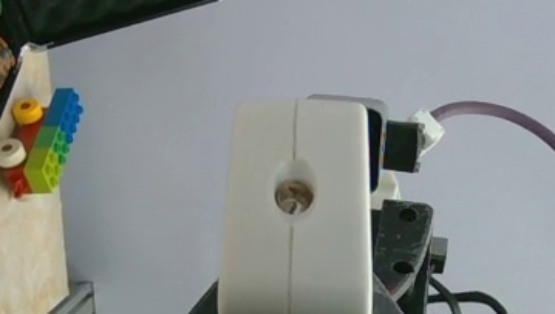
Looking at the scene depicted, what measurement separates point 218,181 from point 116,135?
141 millimetres

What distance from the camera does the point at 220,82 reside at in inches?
33.27

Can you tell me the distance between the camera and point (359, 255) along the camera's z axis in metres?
0.09

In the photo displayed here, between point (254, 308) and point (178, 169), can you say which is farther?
point (178, 169)

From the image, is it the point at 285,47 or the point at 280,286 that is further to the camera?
the point at 285,47

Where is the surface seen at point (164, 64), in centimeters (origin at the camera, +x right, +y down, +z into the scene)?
(-14.0, -11.4, 84.5)

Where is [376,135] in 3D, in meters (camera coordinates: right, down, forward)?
(0.046, -0.010, 0.309)

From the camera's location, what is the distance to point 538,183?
84.2cm

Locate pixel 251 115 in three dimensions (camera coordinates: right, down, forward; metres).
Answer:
(-0.004, -0.006, 0.099)

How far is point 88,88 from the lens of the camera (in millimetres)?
851

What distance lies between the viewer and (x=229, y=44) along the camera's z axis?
0.84 m

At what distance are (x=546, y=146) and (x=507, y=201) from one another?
0.09 metres

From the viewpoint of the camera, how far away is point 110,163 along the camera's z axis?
86.2 centimetres

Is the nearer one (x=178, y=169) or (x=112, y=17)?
(x=112, y=17)

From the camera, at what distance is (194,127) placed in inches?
33.56

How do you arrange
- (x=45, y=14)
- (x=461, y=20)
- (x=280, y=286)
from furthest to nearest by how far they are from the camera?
1. (x=461, y=20)
2. (x=45, y=14)
3. (x=280, y=286)

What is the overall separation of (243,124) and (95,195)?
0.80m

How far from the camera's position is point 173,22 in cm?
83.7

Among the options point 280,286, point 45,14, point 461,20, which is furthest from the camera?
point 461,20

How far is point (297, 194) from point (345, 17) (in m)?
0.76

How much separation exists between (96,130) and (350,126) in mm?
795

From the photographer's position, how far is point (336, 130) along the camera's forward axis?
3.90 inches

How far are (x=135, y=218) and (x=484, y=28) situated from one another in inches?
19.74
